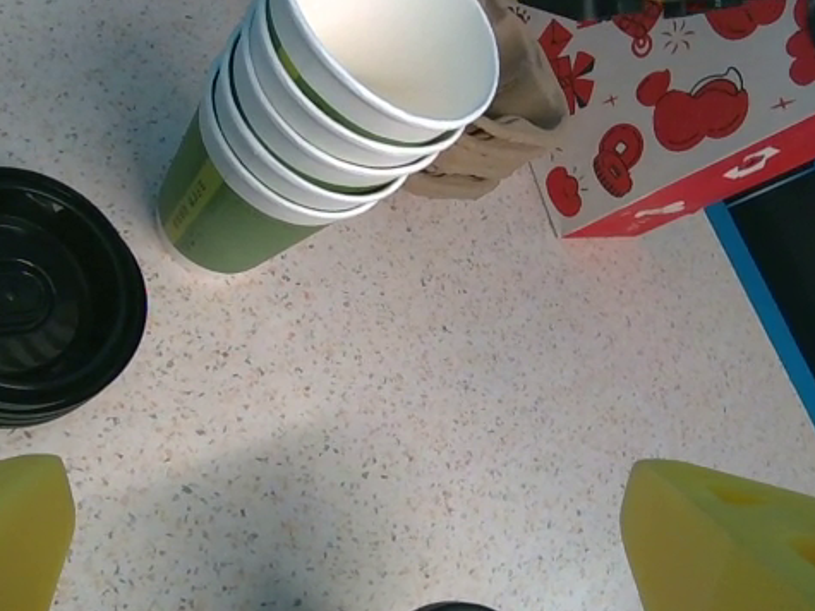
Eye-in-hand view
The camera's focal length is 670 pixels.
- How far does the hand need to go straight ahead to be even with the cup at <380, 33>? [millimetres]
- 205 millimetres
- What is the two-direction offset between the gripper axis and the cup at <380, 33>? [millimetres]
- Right: 12 millimetres and up: 28 millimetres
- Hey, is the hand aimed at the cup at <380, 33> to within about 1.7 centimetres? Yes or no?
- No
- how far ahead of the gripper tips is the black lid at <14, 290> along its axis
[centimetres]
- 14.5 centimetres
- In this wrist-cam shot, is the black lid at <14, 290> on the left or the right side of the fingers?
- Left
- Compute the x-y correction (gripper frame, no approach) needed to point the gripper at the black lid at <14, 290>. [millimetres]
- Left: 125 millimetres and down: 55 millimetres
